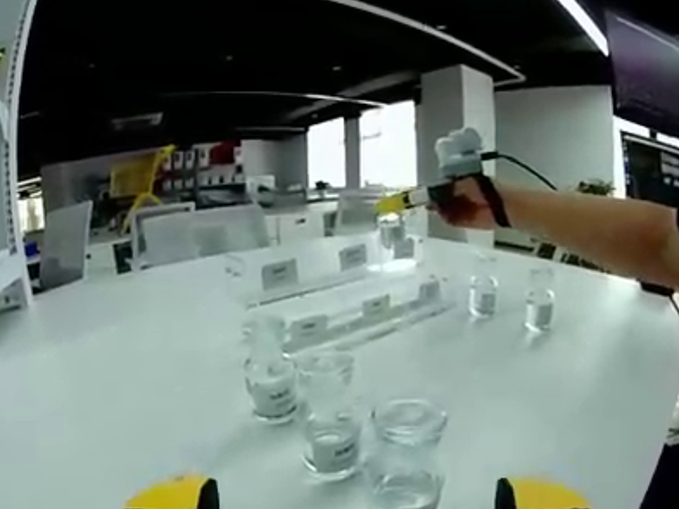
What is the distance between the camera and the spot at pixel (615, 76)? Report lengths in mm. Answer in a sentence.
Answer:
I'd say 669 mm.
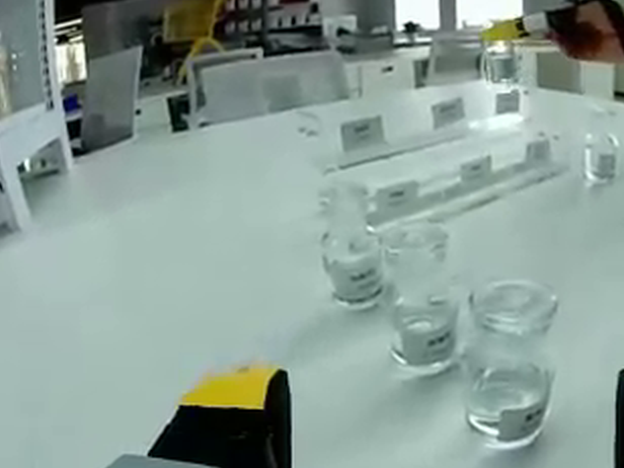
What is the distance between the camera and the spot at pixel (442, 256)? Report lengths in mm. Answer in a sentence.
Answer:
I'd say 232 mm.
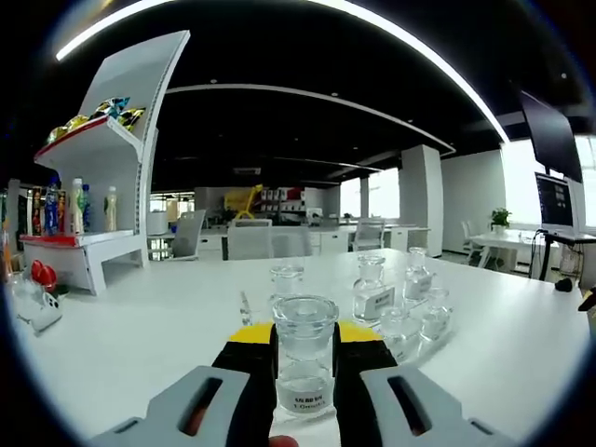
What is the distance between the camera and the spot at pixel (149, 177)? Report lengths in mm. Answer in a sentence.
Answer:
I'd say 2345 mm.
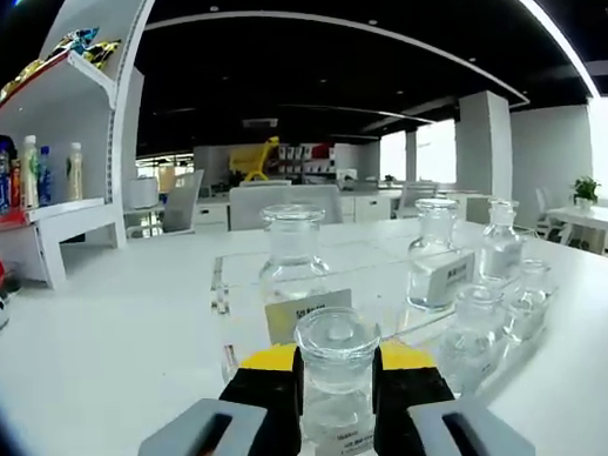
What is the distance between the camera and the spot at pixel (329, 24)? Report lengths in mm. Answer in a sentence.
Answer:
I'd say 2147 mm.
